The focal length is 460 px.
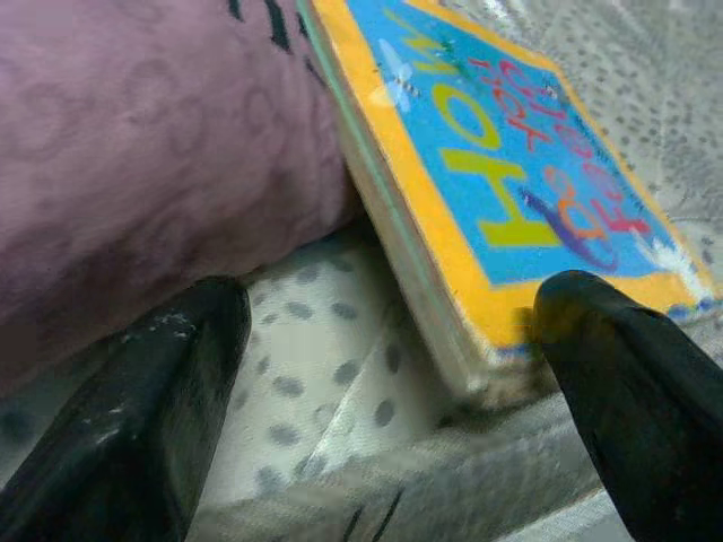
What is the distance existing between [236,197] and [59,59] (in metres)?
0.038

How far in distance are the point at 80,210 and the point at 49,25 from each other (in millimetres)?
29

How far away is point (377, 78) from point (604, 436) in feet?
0.376

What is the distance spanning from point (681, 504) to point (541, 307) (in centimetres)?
4.3

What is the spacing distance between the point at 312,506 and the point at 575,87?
26.2cm

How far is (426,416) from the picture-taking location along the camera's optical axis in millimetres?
119

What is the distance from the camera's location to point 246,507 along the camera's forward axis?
9.2 centimetres

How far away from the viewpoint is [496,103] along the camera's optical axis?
185 mm

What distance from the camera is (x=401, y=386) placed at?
4.76 inches

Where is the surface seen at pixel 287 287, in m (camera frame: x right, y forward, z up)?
(-0.022, 0.128, -0.005)

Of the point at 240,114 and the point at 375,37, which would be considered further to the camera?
the point at 375,37

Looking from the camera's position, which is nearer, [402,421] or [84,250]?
[84,250]

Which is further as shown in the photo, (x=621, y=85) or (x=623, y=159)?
(x=621, y=85)

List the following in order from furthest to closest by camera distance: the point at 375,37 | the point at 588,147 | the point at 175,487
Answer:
the point at 588,147 > the point at 375,37 > the point at 175,487

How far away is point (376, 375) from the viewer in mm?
121

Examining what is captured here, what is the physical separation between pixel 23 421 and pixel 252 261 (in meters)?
0.058

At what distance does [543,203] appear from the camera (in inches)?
6.10

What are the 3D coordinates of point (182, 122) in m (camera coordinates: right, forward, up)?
(-0.033, 0.083, 0.027)

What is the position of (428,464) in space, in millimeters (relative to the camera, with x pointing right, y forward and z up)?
(15, 110, -47)

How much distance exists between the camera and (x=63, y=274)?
0.071m

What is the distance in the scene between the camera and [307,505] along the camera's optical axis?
98 mm

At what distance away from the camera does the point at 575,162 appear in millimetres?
193

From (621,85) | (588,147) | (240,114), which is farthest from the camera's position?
(621,85)
